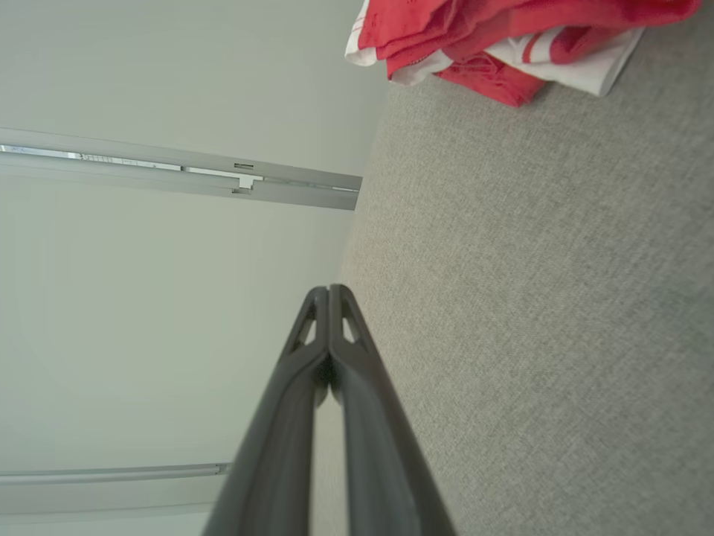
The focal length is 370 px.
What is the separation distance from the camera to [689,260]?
119mm

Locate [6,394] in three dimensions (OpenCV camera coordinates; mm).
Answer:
(-812, 296, 747)

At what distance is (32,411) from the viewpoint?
793 mm

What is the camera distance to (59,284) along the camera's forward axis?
64.0 cm

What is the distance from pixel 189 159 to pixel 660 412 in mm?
649

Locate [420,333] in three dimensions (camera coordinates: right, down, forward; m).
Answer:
(0.041, 0.043, 0.244)

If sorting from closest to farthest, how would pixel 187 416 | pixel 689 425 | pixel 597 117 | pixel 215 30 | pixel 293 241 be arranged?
pixel 689 425
pixel 597 117
pixel 215 30
pixel 293 241
pixel 187 416

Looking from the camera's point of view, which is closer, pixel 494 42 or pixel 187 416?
pixel 494 42

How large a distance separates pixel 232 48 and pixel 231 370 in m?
0.683

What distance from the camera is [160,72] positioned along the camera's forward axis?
1.713 feet

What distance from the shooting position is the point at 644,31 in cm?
13.3

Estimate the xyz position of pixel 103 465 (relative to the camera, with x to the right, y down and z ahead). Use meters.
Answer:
(-0.715, 0.563, 0.952)

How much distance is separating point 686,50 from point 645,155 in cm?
3.3

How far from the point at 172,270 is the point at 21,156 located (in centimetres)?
30.3

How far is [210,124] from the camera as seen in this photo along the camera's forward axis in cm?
57.9

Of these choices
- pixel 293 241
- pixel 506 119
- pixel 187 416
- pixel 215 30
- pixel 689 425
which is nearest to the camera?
pixel 689 425

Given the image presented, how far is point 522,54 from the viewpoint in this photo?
154 mm

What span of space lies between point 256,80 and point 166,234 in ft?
1.044

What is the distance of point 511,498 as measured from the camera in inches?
6.79

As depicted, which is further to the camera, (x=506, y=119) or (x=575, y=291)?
(x=506, y=119)

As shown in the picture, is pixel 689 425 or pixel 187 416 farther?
pixel 187 416

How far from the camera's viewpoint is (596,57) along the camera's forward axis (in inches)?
5.52

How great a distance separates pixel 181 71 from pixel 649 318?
62.5 centimetres
